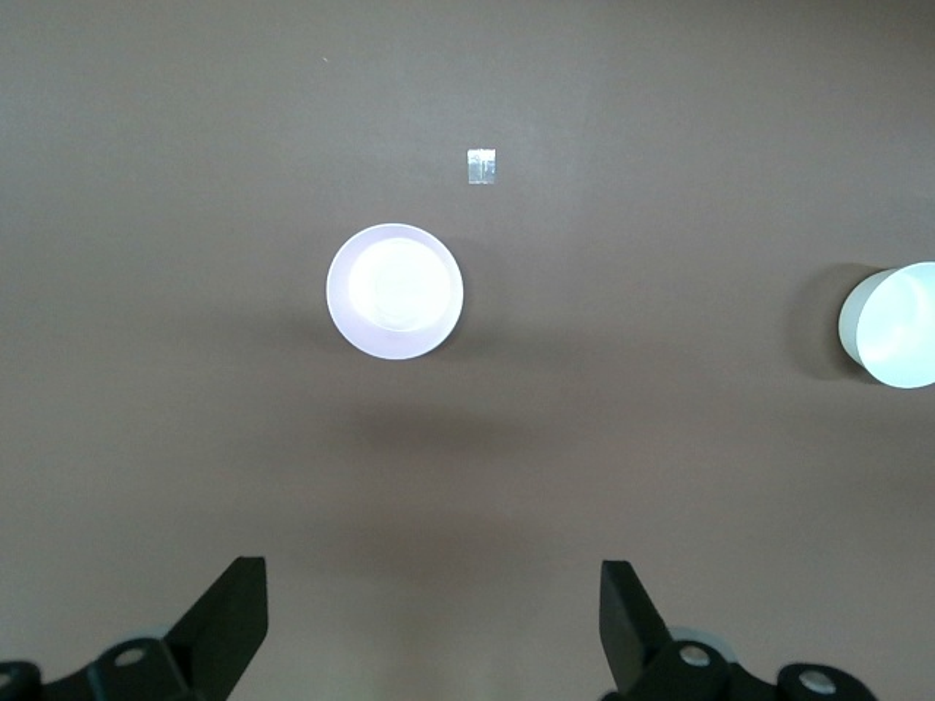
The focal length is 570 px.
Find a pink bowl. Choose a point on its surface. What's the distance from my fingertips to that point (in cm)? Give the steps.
Where the fingertips would meet: at (436, 570), depth ~ 16.4 cm
Pink bowl: at (395, 289), depth ~ 54.1 cm
Ahead = object depth - fingertip depth = 54.1 - 16.4 = 37.7 cm
Right of the fingertips ~ -6.3 cm
Down from the fingertips ~ -12.6 cm
Total distance = sqrt(ahead**2 + right**2 + down**2) = sqrt(37.7**2 + (-6.3)**2 + (-12.6)**2) = 40.2 cm
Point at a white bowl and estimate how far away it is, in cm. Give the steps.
Pixel: (891, 326)
Edge pixels: (886, 270), (886, 384)
Size in pixels = 384 - 270 = 114 px
Physical size ~ 11.0 cm
Distance = focal length * physical size / size in pixels = 570 * 11.0 / 114 = 55.0 cm
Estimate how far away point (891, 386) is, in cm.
58.0
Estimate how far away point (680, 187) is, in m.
0.527
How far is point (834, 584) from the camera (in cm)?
63.3
